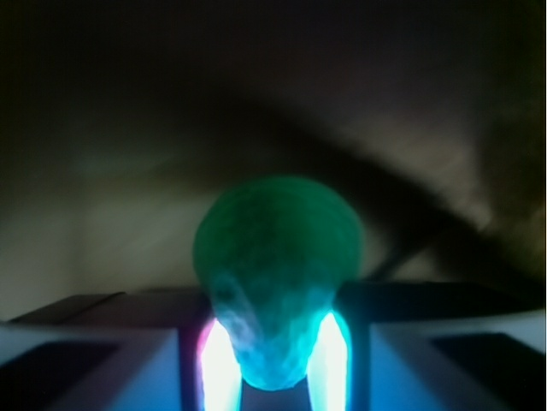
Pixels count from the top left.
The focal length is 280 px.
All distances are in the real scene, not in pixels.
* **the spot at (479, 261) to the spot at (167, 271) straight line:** 0.10 m
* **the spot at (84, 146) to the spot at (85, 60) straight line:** 0.03 m
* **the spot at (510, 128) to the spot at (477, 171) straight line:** 0.02 m
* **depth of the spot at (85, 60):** 0.08 m
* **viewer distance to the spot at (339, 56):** 0.08 m
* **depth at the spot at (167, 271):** 0.08 m
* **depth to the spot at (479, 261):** 0.09 m
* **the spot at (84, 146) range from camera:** 0.08 m
